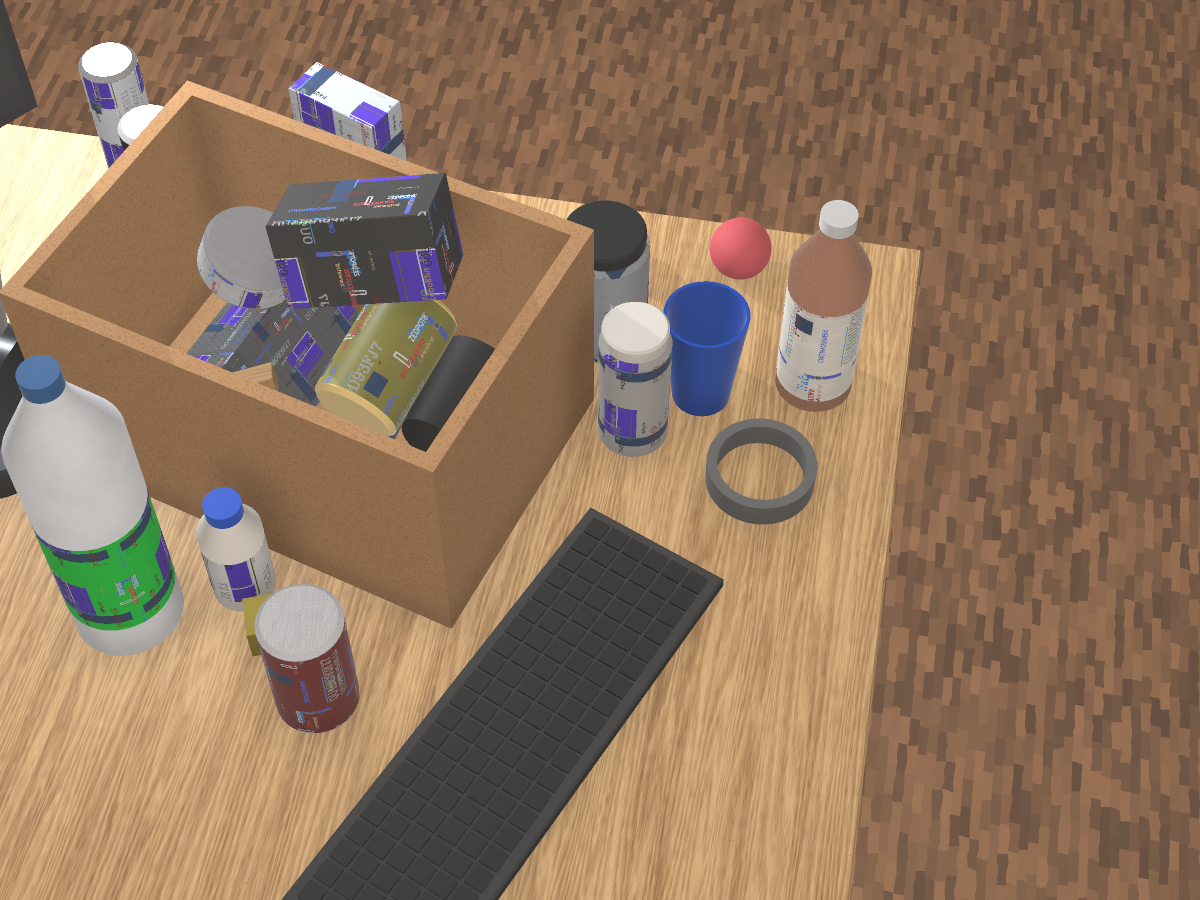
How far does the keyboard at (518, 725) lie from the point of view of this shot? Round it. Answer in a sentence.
Measured from the camera, the keyboard at (518, 725) is 145 centimeters away.
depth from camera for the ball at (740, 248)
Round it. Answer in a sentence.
The estimated depth of the ball at (740, 248) from the camera is 169 centimeters.
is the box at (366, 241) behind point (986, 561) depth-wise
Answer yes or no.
no
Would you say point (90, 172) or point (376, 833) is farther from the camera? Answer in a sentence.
Given point (90, 172) and point (376, 833), the farther one from the lens is point (90, 172).
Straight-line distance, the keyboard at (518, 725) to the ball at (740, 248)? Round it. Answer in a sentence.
The straight-line distance between the keyboard at (518, 725) and the ball at (740, 248) is 50 centimeters.
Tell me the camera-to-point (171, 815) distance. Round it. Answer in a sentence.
From where the picture was taken, point (171, 815) is about 142 centimeters away.
